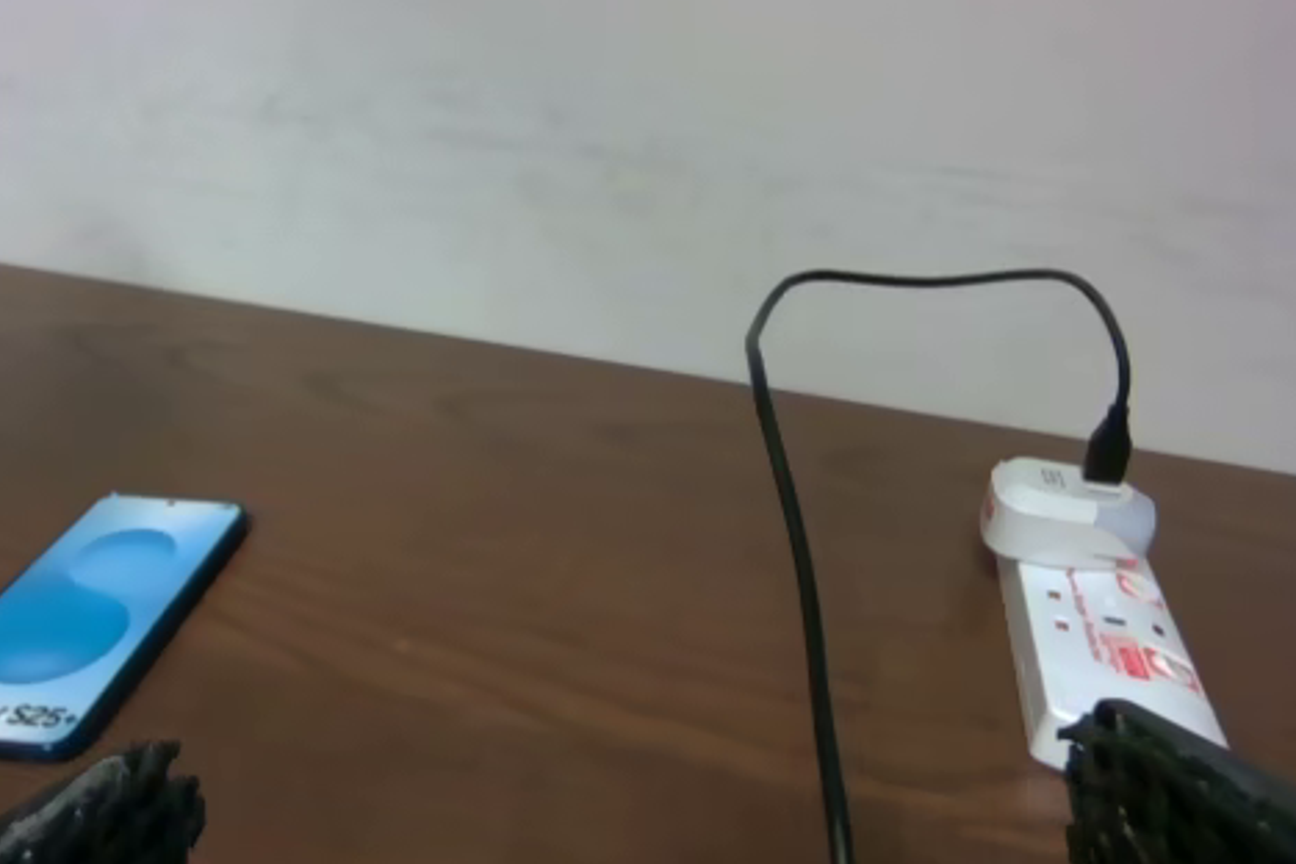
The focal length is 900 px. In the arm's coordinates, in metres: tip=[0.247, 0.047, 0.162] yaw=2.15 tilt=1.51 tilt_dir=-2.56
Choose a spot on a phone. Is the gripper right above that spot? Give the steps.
Phone: pixel (18, 690)
Where the gripper would land: below the picture
Gap right in the picture ≈ -0.201 m
Gap up in the picture ≈ 0.178 m
Picture right, in the arm's axes = (cos(yaw), sin(yaw)) = (cos(2.15), sin(2.15)) = (-0.547, 0.837)
Picture up, in the arm's axes = (-sin(yaw), cos(yaw)) = (-0.837, -0.547)
Move = gap right × picture right + gap up × picture up = -0.201 × (-0.547, 0.837) + 0.178 × (-0.837, -0.547) = (-0.039, -0.266) m
New position = tip + move = (0.247, 0.047) + (-0.039, -0.266) = (0.208, -0.219) m
Distance to move = √((-0.039)² + (-0.266)²) = 0.269 m
Lined up (within 0.02 m)? 0.269 ≥ 0.02, so no
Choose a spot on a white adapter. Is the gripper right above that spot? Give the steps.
White adapter: pixel (1064, 524)
Where the gripper would land: below the picture
Gap right in the picture ≈ 0.212 m
Gap up in the picture ≈ 0.276 m
Picture right, in the arm's axes = (cos(yaw), sin(yaw)) = (cos(2.15), sin(2.15)) = (-0.547, 0.837)
Picture up, in the arm's axes = (-sin(yaw), cos(yaw)) = (-0.837, -0.547)
Move = gap right × picture right + gap up × picture up = 0.212 × (-0.547, 0.837) + 0.276 × (-0.837, -0.547) = (-0.347, 0.026) m
New position = tip + move = (0.247, 0.047) + (-0.347, 0.026) = (-0.100, 0.073) m
Distance to move = √((-0.347)² + 0.026²) = 0.348 m
Lined up (within 0.02 m)? 0.348 ≥ 0.02, so no
